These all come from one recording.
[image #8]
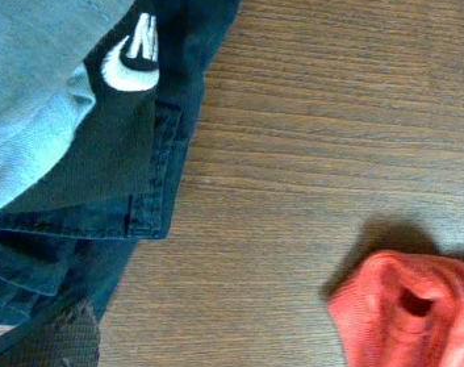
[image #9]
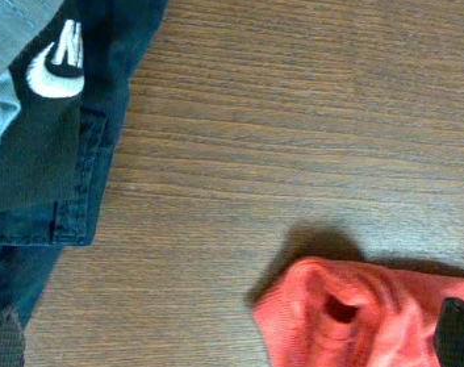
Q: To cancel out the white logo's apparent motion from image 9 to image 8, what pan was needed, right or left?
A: right
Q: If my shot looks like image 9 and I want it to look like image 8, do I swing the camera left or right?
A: left
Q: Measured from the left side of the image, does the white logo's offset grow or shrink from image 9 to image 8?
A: grow
